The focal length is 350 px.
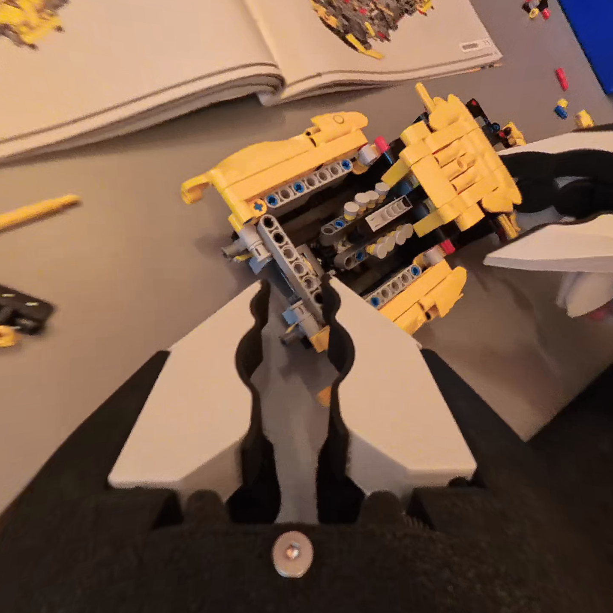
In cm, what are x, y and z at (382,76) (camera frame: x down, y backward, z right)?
(-17.0, -26.1, 5.7)

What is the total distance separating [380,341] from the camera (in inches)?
3.84

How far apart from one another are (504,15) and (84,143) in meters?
0.42

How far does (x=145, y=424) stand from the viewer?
0.237ft

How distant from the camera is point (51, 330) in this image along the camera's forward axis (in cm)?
14.8

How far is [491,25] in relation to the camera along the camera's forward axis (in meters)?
0.35

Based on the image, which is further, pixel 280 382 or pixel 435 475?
pixel 280 382

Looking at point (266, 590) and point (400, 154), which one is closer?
point (266, 590)

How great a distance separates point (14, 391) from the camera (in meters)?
0.14

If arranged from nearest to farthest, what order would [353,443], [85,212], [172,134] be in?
[353,443] < [85,212] < [172,134]

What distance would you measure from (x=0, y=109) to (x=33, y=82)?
2.0 cm

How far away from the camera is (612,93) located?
1.369 feet

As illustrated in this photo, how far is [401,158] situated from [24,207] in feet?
0.58

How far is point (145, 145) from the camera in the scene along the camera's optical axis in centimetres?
18.4

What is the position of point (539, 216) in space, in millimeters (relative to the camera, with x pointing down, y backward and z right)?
(-57, -225, 150)

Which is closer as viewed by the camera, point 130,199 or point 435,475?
point 435,475

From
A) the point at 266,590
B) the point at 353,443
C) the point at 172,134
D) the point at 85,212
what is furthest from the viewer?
the point at 172,134

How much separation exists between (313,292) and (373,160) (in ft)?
0.26

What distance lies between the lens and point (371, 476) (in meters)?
0.07

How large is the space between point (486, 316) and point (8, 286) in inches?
11.04

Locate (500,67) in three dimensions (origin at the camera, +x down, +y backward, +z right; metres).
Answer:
(-0.227, -0.336, 0.185)

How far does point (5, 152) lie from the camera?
0.15m

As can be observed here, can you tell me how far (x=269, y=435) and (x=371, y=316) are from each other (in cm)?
9.8
